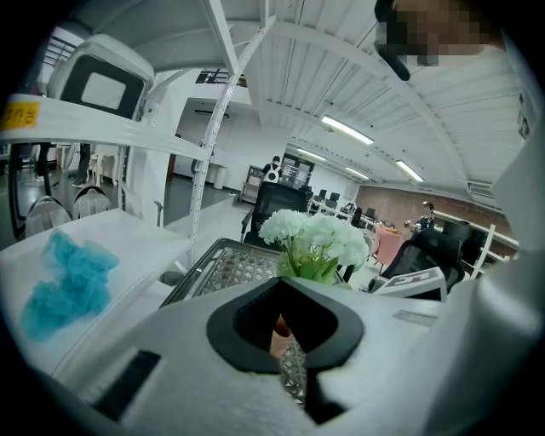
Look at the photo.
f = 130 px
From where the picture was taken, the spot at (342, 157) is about 421 centimetres away.
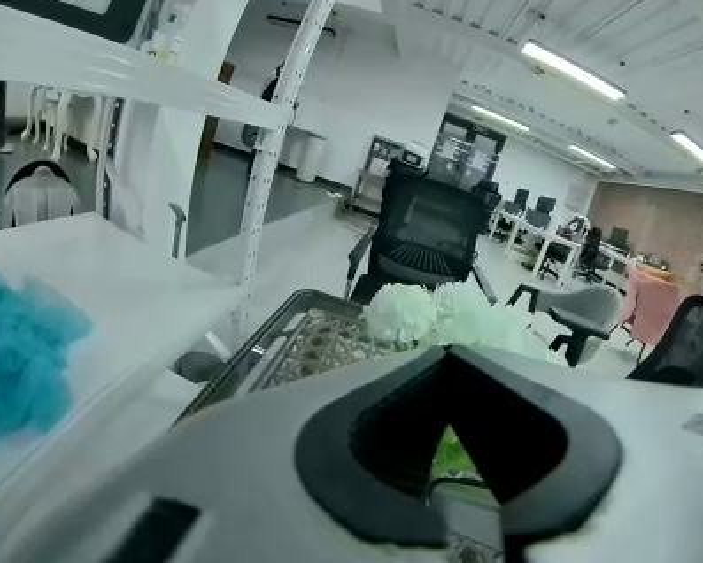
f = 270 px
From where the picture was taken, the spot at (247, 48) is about 331 centimetres away.
